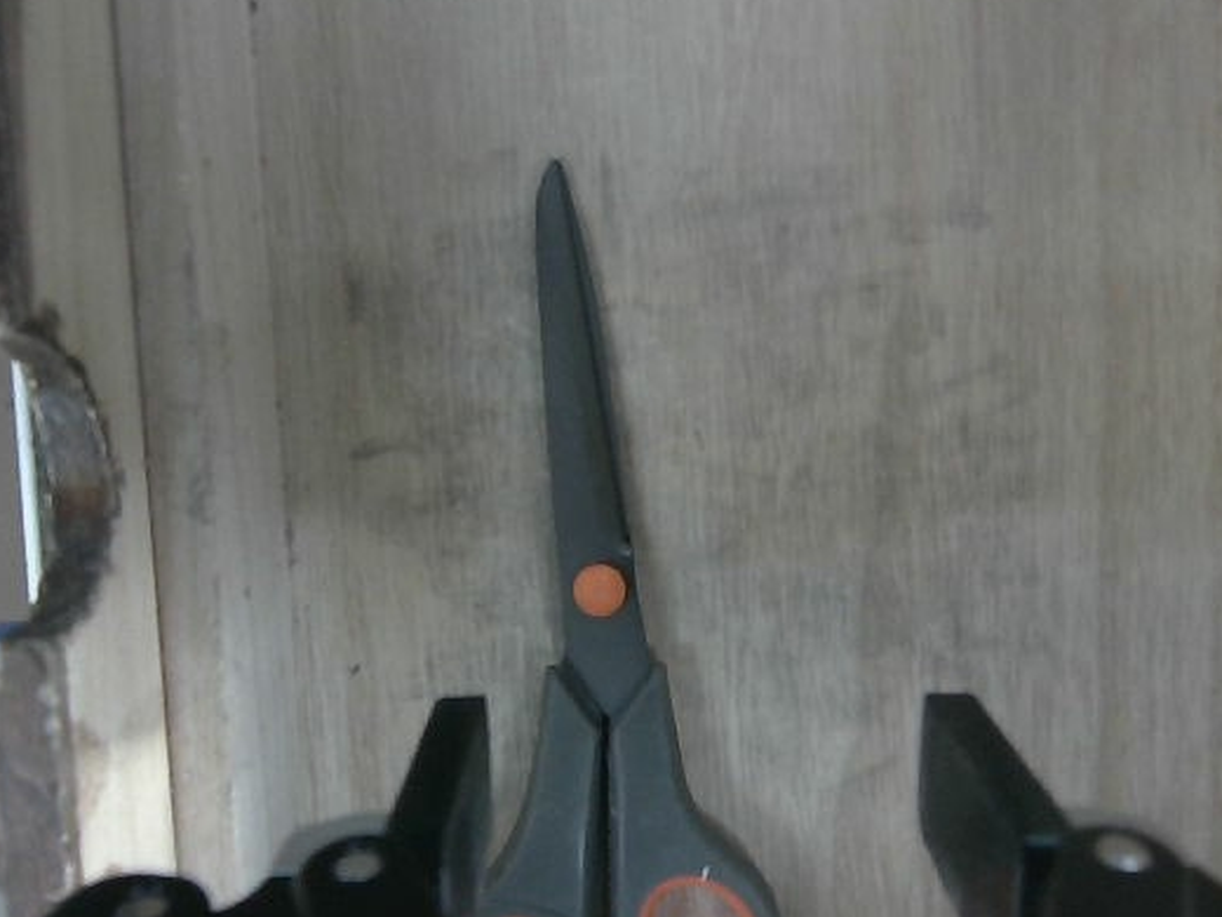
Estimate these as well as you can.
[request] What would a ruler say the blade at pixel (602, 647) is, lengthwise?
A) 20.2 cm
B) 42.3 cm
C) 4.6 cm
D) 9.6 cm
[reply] D
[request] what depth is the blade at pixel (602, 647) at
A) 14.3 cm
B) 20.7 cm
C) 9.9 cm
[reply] B
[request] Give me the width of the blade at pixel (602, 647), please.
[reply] 1.2 cm.
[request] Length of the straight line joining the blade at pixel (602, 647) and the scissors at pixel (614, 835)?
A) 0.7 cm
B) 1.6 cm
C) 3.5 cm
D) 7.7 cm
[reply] C
